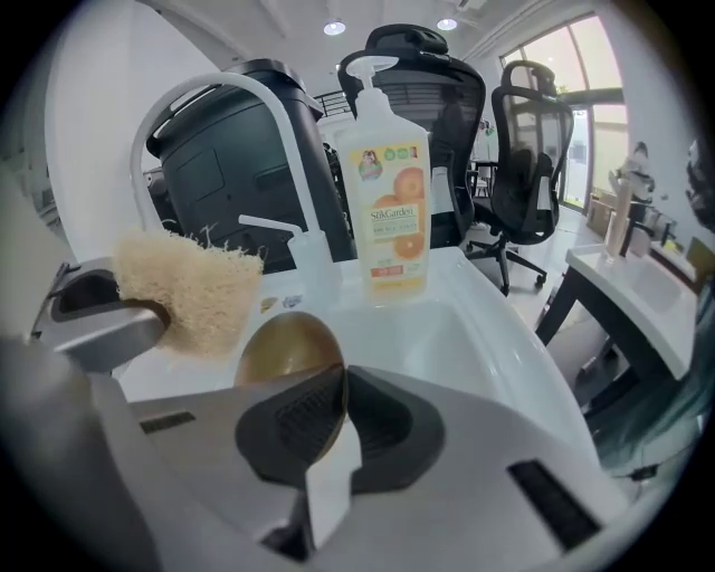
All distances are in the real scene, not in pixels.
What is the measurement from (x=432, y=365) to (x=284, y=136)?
383 mm

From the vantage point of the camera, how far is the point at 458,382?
0.180 m

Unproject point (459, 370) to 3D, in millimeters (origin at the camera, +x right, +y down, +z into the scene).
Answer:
(141, 111, 183)

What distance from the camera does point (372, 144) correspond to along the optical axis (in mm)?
136

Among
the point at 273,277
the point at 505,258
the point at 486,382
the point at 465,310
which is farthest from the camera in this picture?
the point at 505,258

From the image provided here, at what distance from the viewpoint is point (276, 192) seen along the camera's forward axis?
15.67 inches

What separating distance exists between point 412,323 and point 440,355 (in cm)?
6.9

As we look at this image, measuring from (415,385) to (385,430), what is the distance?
28 mm

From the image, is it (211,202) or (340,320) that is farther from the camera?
(211,202)

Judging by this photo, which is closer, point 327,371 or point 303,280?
point 327,371

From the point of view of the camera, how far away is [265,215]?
420 millimetres

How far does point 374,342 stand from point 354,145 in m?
0.275

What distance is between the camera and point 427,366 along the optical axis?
10.16 inches

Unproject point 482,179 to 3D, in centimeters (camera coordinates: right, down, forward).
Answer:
(207.6, -167.5, 201.6)

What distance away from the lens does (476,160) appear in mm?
1615

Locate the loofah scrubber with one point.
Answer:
[189,294]

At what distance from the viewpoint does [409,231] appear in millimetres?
186

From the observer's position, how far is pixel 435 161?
0.439 metres
